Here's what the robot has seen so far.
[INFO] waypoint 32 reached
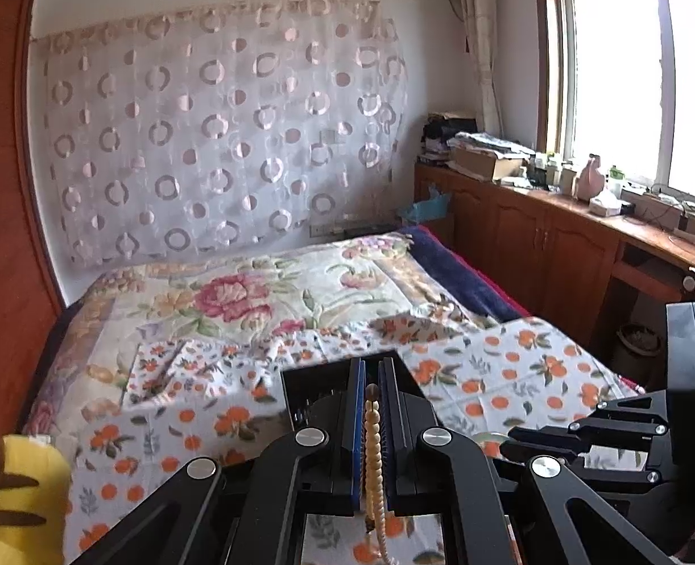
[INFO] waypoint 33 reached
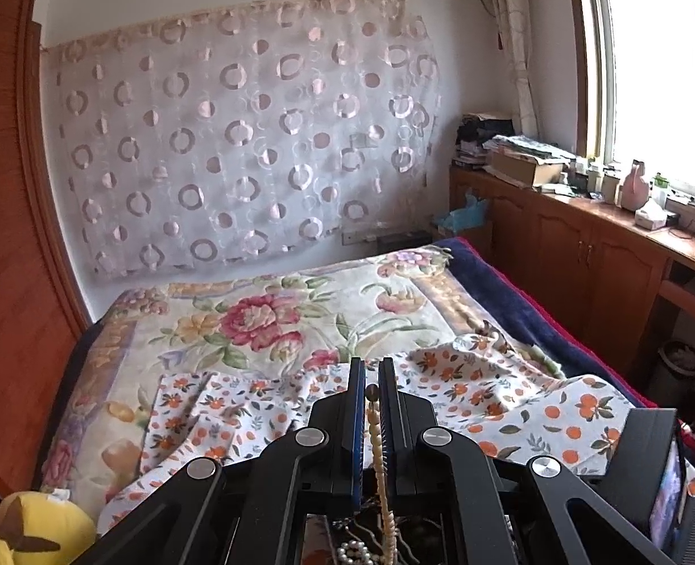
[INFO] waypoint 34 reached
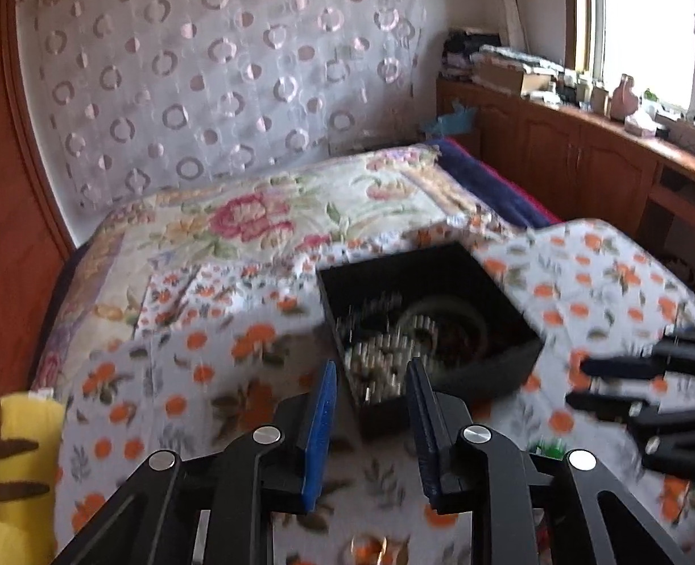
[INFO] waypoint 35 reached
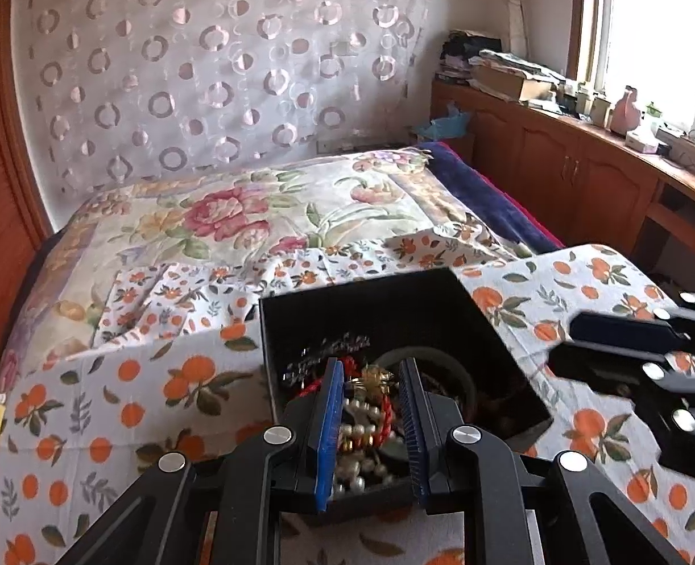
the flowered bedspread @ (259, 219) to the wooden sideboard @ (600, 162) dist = 1.245 metres
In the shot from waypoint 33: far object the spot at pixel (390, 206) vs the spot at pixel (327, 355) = the spot at pixel (390, 206)
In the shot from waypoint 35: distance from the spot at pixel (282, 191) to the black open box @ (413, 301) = 0.916 metres
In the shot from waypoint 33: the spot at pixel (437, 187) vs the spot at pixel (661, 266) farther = the spot at pixel (437, 187)
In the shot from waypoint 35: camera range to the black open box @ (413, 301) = 0.230 metres
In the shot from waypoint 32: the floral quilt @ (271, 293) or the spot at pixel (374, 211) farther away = the spot at pixel (374, 211)
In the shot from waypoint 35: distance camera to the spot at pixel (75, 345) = 0.521 metres
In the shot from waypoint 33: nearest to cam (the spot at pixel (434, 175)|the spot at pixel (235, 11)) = the spot at pixel (235, 11)
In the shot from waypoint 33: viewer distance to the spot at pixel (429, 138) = 1.993 metres
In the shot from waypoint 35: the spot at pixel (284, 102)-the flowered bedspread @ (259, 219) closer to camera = the flowered bedspread @ (259, 219)
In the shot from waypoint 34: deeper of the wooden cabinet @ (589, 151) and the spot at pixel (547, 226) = the wooden cabinet @ (589, 151)
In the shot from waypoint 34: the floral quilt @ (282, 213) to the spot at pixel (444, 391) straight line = 0.929 metres
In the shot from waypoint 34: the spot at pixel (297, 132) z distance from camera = 1.897 metres
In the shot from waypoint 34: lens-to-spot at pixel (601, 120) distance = 1.080 metres
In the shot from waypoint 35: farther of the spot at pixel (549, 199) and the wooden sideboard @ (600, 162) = the spot at pixel (549, 199)
